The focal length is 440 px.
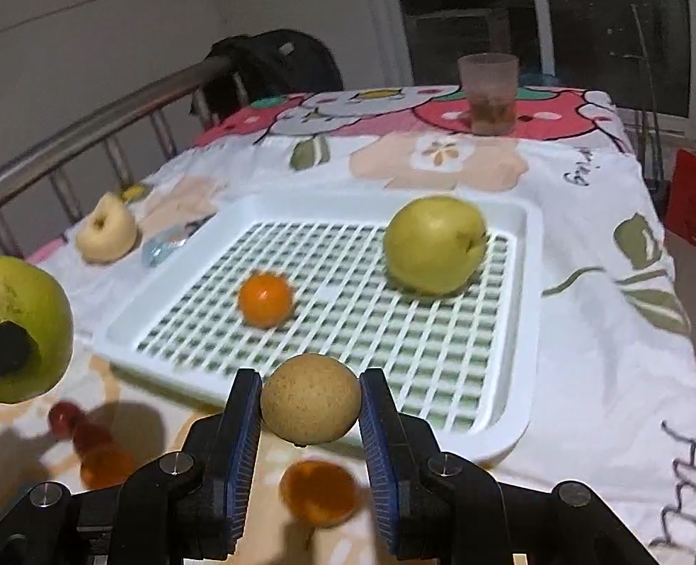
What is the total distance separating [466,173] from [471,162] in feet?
0.063

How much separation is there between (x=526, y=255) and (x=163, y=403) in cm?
28.3

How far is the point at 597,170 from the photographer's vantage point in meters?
0.447

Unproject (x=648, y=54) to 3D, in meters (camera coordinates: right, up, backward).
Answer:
(1.368, 0.977, -1.387)

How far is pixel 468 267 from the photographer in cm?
29.1

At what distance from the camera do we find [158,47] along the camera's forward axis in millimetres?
1797

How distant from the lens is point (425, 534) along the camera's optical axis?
2.60 inches

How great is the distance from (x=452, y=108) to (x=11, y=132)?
1.625 meters

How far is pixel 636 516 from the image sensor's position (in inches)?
6.30

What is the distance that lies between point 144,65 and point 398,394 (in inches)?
83.79

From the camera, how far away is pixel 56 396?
11.90 inches

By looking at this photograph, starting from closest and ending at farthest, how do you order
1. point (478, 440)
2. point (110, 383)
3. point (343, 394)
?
point (343, 394) → point (478, 440) → point (110, 383)

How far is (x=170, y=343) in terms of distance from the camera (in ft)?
1.054

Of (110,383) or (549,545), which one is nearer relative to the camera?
(549,545)

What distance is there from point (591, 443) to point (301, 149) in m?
0.522

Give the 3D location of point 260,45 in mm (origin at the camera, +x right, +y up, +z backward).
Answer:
(-211, 605, -979)

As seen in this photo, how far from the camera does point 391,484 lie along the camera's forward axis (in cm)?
7.5

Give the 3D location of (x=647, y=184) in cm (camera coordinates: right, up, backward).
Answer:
(136.5, 42.1, -159.0)

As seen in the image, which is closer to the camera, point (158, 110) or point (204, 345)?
point (204, 345)

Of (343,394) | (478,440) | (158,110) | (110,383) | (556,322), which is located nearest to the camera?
(343,394)

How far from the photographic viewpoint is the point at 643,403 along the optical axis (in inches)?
8.12

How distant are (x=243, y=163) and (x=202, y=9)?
199.8cm

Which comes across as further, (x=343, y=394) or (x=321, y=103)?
(x=321, y=103)
